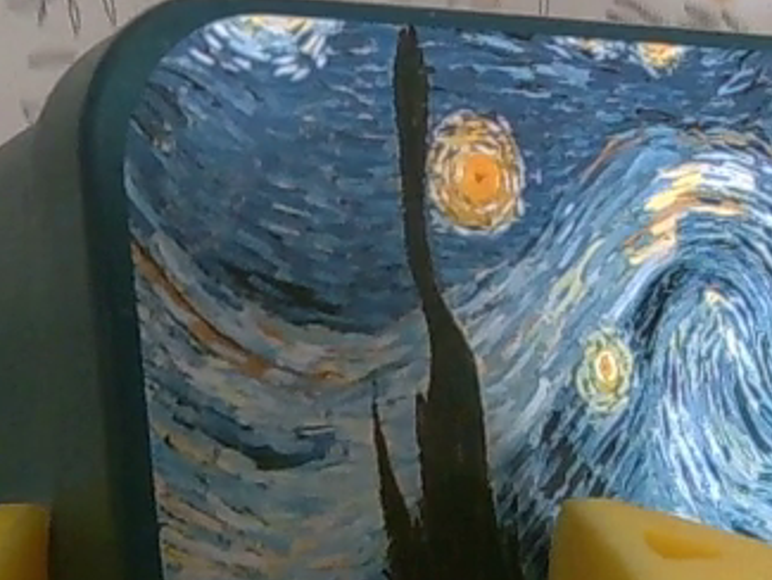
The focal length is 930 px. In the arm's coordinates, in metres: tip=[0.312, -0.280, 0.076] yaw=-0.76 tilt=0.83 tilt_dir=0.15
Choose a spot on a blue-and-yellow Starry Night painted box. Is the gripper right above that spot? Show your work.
Blue-and-yellow Starry Night painted box: at (321, 291)
Spot straight below the gripper: (308, 547)
Error right in the picture ≈ -0.009 m
Error up in the picture ≈ 0.025 m
Picture right, in the arm's axes = (cos(yaw), sin(yaw)) = (cos(-0.76), sin(-0.76)) = (0.725, -0.689)
Picture up, in the arm's axes = (-sin(yaw), cos(yaw)) = (0.689, 0.725)
Move = error right · picture right + error up · picture up = -0.009 · (0.725, -0.689) + 0.025 · (0.689, 0.725) = (0.011, 0.024) m
New position = tip + move = (0.312, -0.280) + (0.011, 0.024) = (0.323, -0.256) m
Length of the move = √(0.011² + 0.024²) = 0.026 m
Lined up (within 0.02 m)? 0.026 ≥ 0.02, so no
